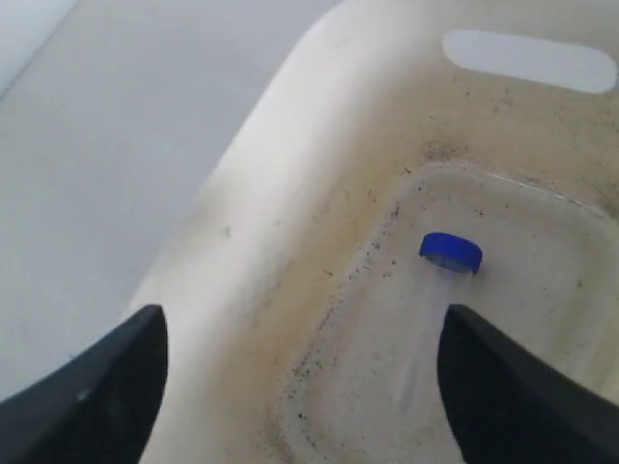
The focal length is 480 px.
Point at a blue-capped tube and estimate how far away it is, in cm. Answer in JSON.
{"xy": [452, 251], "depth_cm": 28.9}
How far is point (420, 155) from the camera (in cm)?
32.6
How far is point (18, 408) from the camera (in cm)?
7.3
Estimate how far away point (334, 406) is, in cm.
29.2
